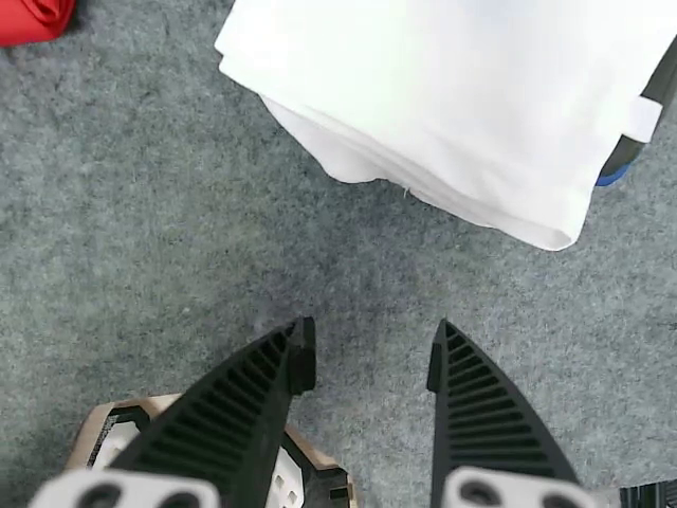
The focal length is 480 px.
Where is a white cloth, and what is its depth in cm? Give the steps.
Location: (492, 106)
Endpoints: (282, 124), (654, 124)
Span in the image = 654 - 282 = 372 px
Actual span ≈ 13.2 cm
Depth = focal length × actual span / span in the image = 480 × 13.2 / 372 = 17.0 cm
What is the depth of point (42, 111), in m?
0.207
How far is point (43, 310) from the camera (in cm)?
22.1
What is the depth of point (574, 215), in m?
0.159
